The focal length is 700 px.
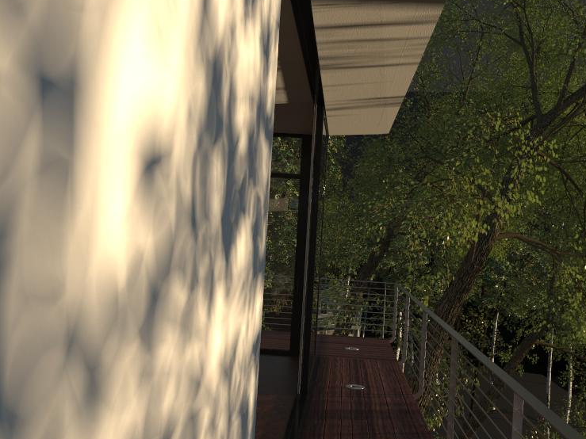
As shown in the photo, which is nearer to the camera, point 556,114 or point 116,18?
point 116,18

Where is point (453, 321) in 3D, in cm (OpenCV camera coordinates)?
(242, 154, 1058)

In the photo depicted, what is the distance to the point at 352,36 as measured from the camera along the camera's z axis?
13.5 feet

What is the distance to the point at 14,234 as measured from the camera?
0.19 meters

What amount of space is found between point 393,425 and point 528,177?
10962 millimetres

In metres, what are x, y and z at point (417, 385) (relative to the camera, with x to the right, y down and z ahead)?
(1.81, 2.42, 10.19)

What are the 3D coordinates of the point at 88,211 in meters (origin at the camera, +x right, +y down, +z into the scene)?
(-0.07, 0.00, 0.25)

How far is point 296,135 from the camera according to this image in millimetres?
7873

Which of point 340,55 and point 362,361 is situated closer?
point 340,55

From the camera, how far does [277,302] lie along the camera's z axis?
7.85 metres

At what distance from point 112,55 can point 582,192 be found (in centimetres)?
1417

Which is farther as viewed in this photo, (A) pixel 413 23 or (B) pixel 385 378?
(B) pixel 385 378

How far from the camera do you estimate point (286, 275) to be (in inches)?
309

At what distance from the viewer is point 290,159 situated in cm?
788

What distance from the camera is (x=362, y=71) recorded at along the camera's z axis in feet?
16.6

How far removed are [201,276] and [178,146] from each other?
0.37ft

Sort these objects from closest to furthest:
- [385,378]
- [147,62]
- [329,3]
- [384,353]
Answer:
[147,62] < [329,3] < [385,378] < [384,353]

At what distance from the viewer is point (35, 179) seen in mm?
204

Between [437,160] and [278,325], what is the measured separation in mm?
5808

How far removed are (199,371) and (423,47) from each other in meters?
4.41

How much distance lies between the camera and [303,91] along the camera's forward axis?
5.51 m

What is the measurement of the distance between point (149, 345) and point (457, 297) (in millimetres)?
10636

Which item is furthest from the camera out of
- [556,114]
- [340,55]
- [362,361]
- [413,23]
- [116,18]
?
[556,114]
